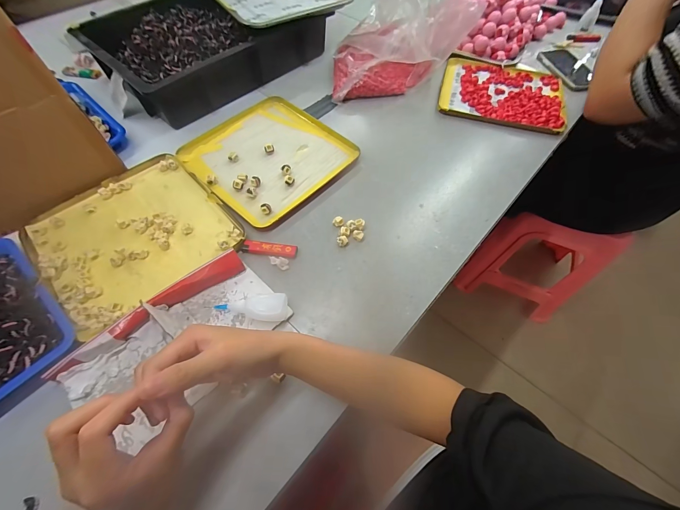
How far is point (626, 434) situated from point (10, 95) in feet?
5.538

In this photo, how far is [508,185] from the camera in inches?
19.83

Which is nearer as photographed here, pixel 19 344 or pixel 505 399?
pixel 505 399

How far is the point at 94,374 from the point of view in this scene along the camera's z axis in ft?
1.079

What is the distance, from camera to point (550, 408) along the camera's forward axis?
98.5 cm

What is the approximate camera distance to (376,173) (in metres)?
0.514

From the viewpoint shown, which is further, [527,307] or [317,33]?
[527,307]

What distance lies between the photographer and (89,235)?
0.426 meters

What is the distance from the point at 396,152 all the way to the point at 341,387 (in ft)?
1.368

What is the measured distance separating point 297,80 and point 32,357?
64.9 cm

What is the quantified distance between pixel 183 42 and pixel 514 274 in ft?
4.804

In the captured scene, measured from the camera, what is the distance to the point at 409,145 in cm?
55.5

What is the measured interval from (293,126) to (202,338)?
0.436 m

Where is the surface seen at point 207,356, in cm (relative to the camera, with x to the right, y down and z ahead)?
(-10.6, 8.2, 23.6)

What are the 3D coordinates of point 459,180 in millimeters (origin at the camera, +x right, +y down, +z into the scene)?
(213, -133, 523)

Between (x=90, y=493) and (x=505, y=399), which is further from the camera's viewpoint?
(x=505, y=399)

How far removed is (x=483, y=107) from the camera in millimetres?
588

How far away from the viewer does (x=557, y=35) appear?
0.759m

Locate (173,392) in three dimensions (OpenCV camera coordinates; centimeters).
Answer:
(-12.7, 10.5, 22.3)

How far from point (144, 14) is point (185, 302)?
2.110ft

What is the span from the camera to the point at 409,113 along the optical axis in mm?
597

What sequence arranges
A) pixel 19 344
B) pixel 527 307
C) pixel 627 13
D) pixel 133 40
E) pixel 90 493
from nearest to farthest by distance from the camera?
pixel 90 493
pixel 19 344
pixel 627 13
pixel 133 40
pixel 527 307

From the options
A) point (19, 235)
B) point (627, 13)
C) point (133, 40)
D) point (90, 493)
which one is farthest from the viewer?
point (133, 40)
